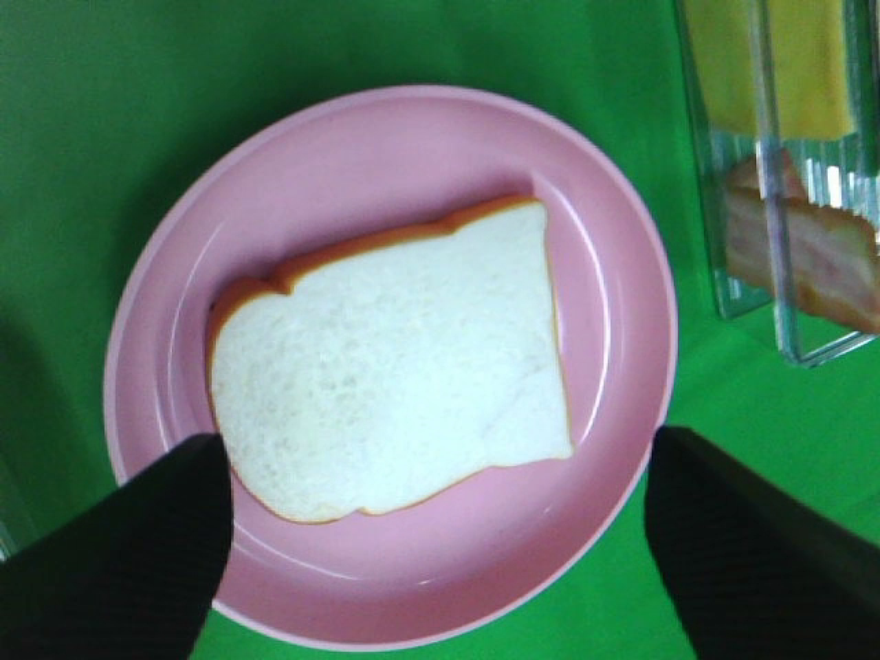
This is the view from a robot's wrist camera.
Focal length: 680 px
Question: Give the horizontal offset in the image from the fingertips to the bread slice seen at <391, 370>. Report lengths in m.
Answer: left by 0.015 metres

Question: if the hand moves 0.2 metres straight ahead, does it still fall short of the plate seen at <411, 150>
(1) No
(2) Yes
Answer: (1)

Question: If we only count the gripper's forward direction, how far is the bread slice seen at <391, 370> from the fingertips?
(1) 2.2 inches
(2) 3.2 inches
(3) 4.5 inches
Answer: (3)

